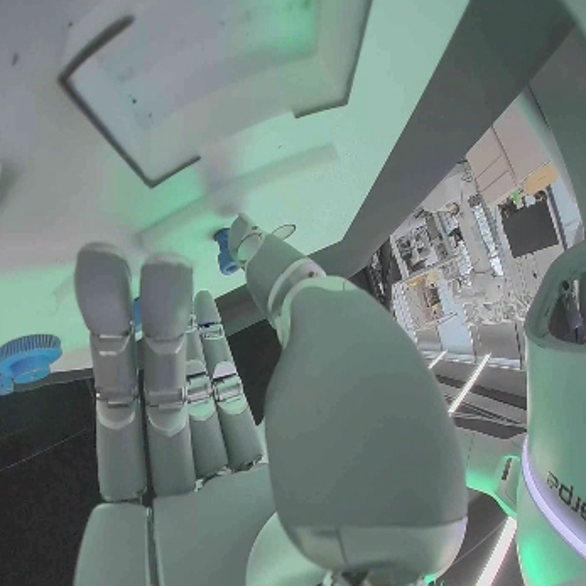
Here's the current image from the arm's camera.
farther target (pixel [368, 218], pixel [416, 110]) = pixel [368, 218]
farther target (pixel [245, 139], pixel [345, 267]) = pixel [345, 267]
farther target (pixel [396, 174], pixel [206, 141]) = pixel [396, 174]
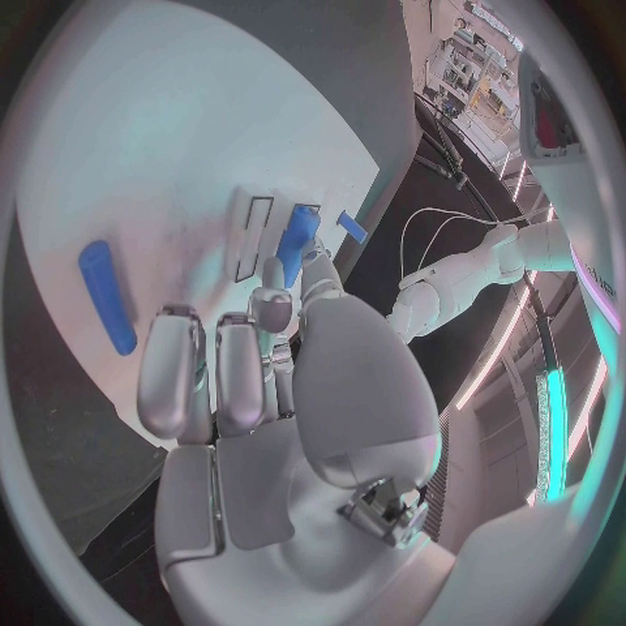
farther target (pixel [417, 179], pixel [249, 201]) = pixel [417, 179]
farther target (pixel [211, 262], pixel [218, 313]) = pixel [218, 313]
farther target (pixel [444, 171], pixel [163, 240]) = pixel [444, 171]
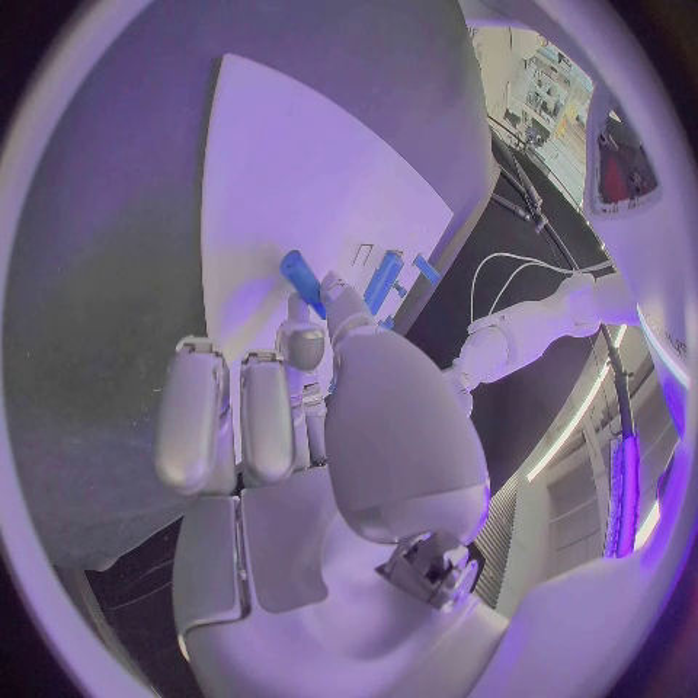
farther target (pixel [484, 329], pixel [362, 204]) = pixel [484, 329]
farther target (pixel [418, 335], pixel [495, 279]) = pixel [418, 335]
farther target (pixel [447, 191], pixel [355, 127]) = pixel [447, 191]
